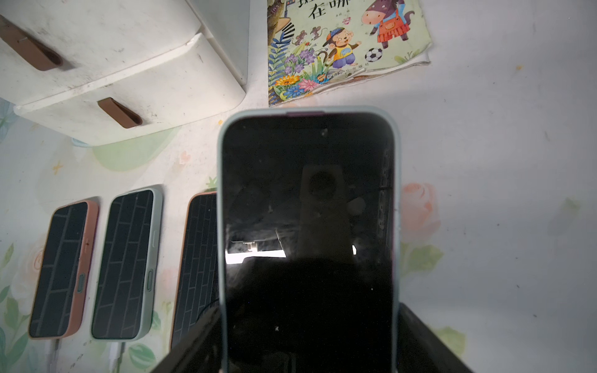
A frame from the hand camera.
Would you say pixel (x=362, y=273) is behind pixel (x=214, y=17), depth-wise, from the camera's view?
no
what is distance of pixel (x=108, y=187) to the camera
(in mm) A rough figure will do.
292
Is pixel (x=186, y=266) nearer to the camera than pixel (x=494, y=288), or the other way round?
pixel (x=494, y=288)
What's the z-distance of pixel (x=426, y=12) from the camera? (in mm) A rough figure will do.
218
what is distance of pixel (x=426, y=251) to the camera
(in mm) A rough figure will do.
165
